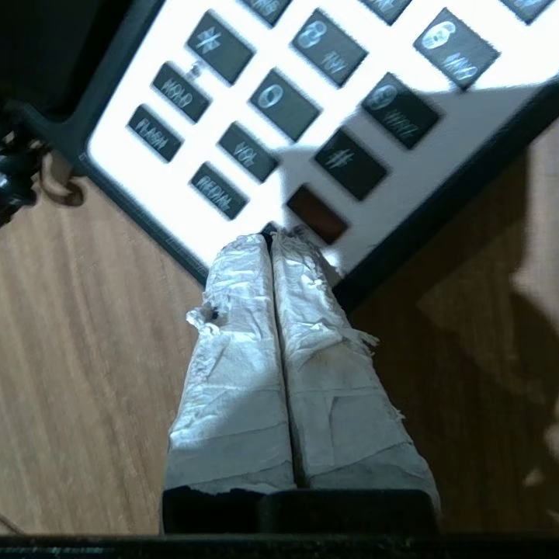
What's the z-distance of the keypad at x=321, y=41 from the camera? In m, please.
Estimated at 0.105 metres.
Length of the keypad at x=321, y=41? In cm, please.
I'd guess 1.4 centimetres.
